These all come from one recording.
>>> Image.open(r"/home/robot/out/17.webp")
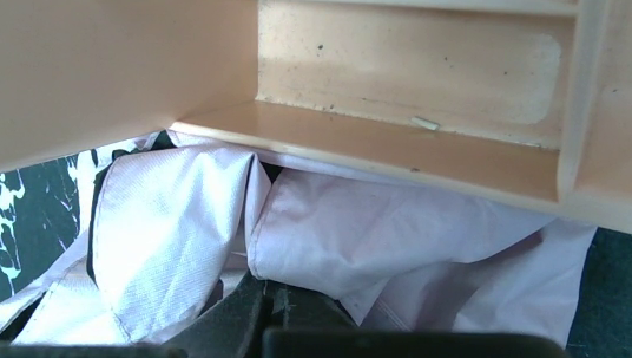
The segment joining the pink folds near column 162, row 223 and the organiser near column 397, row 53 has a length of 6.8 cm.
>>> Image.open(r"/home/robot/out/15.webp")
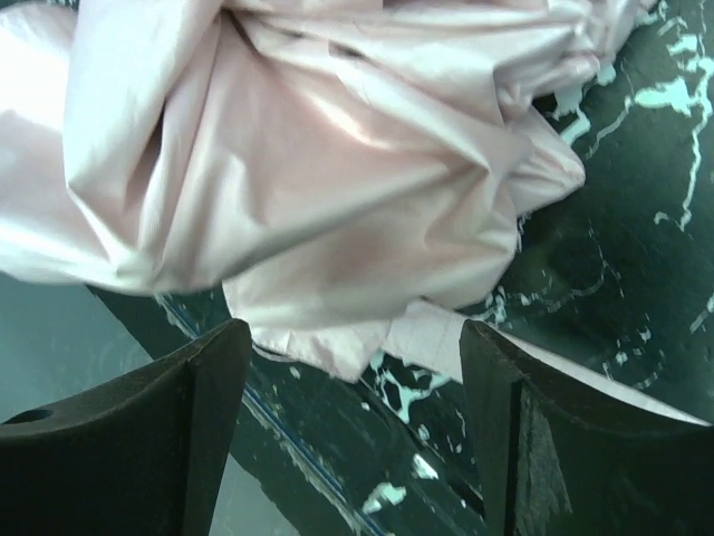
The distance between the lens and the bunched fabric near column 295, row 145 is 13.5 cm.
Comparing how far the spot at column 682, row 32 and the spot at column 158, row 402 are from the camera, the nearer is the spot at column 158, row 402.
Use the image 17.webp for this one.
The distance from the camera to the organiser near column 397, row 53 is 11.5 cm.
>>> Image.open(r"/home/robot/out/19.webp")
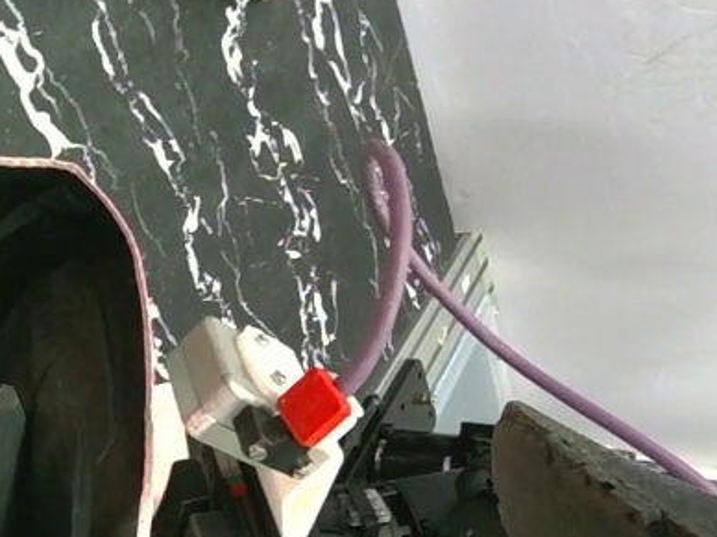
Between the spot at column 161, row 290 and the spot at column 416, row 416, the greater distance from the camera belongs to the spot at column 416, row 416.
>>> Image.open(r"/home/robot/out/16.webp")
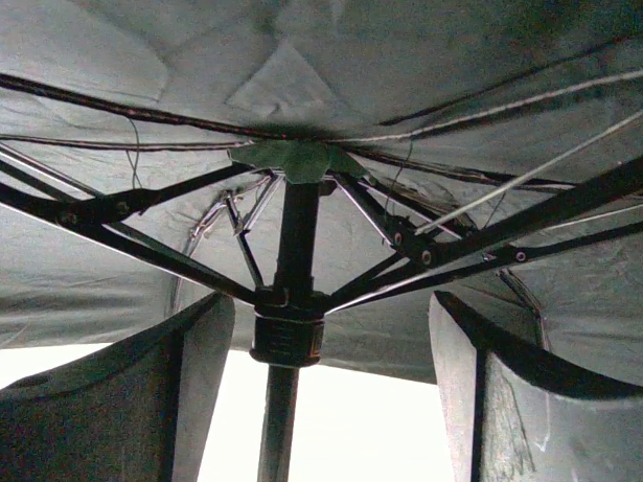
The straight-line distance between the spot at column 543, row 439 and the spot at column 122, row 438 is 6.7 cm.
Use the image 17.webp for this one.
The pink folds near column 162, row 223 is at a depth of 12.3 cm.
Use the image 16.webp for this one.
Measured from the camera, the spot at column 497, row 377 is 8.0 cm away.
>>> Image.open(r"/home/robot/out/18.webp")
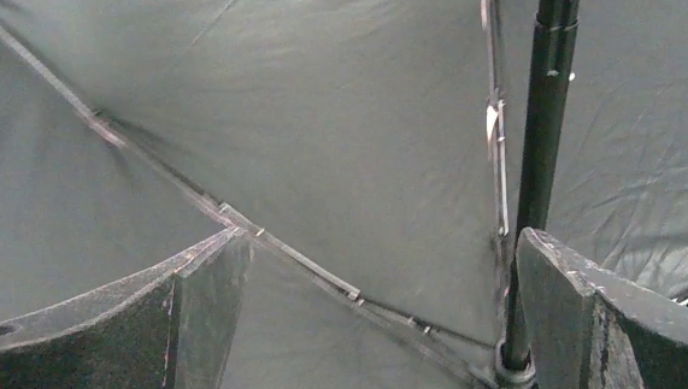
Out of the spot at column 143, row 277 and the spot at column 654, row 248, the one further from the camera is the spot at column 654, row 248.
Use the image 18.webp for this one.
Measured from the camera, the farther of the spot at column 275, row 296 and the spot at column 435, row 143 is the spot at column 435, row 143.
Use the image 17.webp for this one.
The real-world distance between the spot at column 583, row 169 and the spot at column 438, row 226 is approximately 3.6 cm.
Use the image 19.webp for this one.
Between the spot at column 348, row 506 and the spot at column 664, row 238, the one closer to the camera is the spot at column 348, row 506.
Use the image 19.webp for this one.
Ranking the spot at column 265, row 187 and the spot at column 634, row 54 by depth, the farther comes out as the spot at column 634, row 54.
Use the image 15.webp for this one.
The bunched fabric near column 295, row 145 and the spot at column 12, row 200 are 7.4 cm apart.
